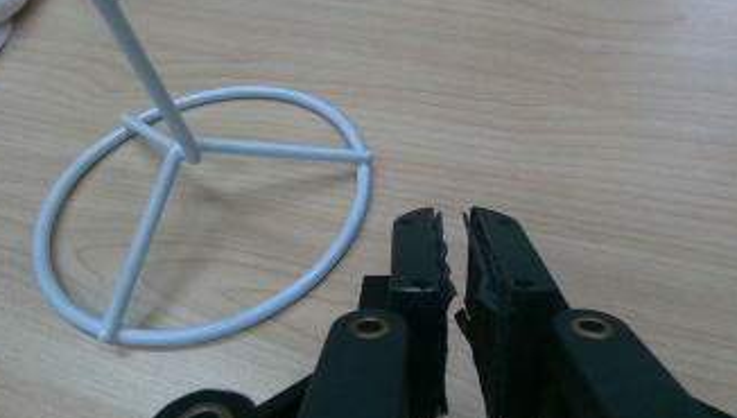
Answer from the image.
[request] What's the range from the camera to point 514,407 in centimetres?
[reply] 7.9 cm
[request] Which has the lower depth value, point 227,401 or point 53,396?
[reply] point 227,401
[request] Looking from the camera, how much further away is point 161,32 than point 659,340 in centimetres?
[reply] 15.5 cm
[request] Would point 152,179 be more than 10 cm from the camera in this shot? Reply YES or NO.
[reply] YES
